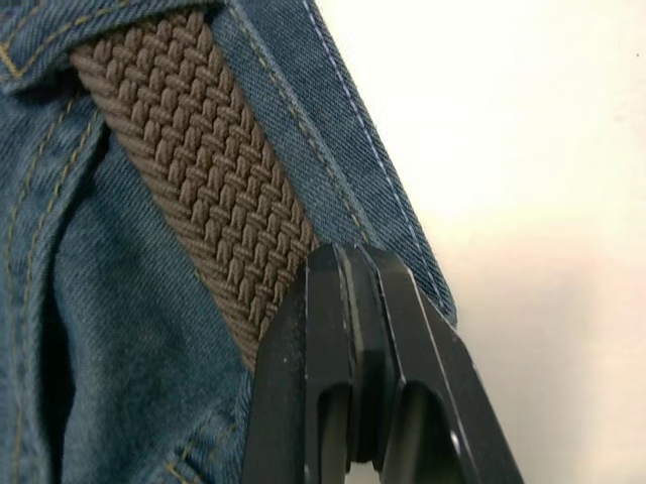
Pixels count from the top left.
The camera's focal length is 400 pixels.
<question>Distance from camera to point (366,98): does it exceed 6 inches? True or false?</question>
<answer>False.</answer>
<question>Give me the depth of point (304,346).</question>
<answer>2.4 inches.</answer>
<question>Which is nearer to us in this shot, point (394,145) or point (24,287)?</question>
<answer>Point (24,287).</answer>
